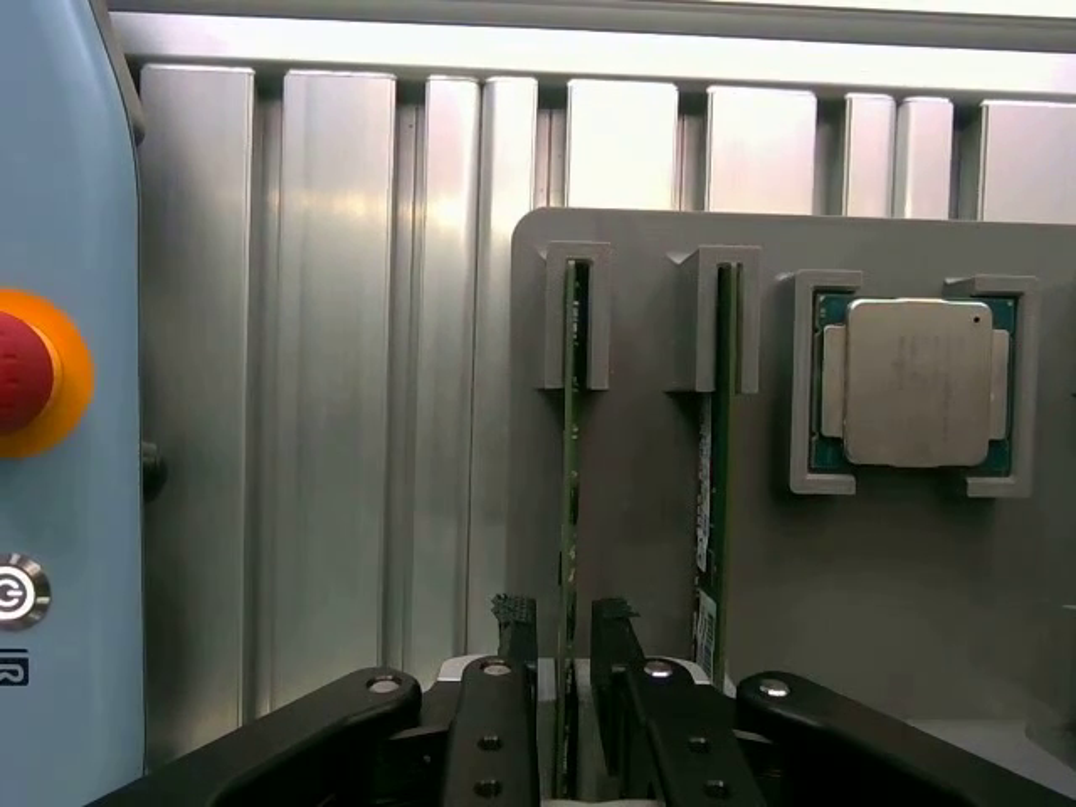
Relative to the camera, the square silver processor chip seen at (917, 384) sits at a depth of 6.6 inches.
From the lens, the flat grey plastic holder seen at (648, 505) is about 7.1 inches away.
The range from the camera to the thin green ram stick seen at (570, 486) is 6.5 inches.
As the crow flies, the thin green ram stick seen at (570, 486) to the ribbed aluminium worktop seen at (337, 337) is 3.1 inches.
